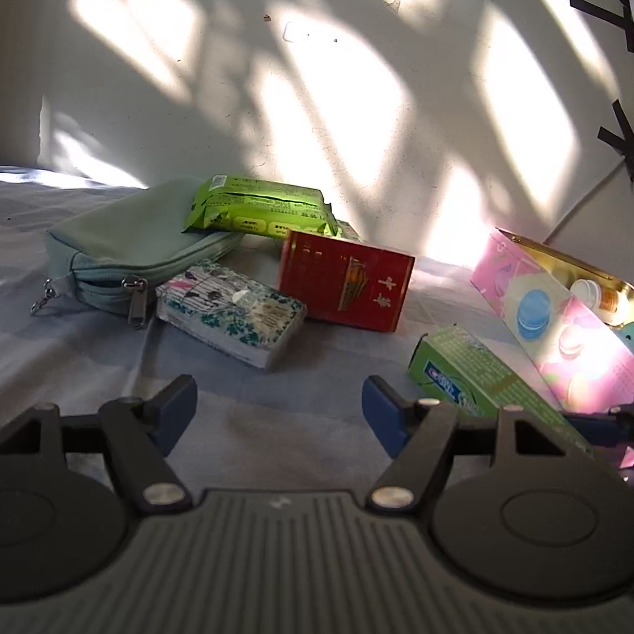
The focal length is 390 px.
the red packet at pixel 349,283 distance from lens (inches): 10.0
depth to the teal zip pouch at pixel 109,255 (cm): 22.2
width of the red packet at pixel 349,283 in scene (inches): 2.3
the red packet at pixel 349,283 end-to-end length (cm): 8.6
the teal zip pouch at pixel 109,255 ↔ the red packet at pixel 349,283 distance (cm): 15.5
